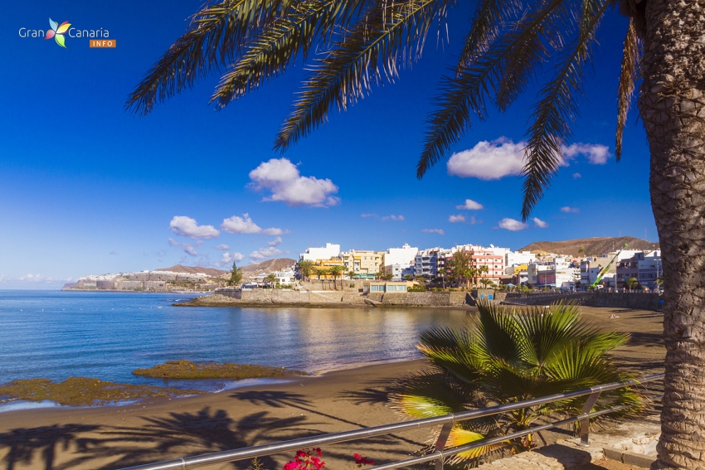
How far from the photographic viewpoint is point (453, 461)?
3.76m

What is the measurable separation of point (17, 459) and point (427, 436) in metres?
8.67

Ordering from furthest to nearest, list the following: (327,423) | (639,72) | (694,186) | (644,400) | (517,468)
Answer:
(327,423) > (639,72) > (644,400) > (517,468) > (694,186)

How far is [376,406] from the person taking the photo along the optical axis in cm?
1309

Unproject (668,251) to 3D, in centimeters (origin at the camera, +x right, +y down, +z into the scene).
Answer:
(202, 11, 298)

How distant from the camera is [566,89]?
5.95 meters

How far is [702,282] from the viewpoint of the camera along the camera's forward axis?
2814 millimetres

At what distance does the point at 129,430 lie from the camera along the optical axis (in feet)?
38.7

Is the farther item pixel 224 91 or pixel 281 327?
pixel 281 327

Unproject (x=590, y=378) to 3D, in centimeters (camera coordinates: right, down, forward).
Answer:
(200, 121, 394)

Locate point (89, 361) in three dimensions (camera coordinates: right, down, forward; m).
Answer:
(-14.64, 7.08, 26.06)

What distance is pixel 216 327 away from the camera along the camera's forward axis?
49.8m

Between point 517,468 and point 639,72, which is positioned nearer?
point 517,468

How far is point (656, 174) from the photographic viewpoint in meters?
3.03

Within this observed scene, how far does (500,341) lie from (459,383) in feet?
1.97

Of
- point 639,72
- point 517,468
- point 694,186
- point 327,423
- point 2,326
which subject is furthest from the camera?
point 2,326

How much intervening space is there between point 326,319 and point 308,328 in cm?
1287

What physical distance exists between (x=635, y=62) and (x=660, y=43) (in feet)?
11.4

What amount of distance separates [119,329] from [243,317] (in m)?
19.0

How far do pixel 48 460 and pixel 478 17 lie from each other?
11.4 m

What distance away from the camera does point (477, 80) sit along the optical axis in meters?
5.69

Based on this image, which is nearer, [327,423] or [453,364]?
[453,364]

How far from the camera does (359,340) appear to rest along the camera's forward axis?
3650 cm
